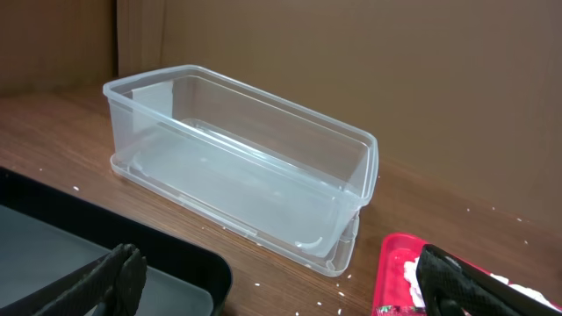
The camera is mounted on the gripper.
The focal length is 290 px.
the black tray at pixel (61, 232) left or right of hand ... Left
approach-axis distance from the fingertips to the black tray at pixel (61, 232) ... 0.14 m
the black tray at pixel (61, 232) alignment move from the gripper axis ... Left by 0.21 m / down by 0.11 m
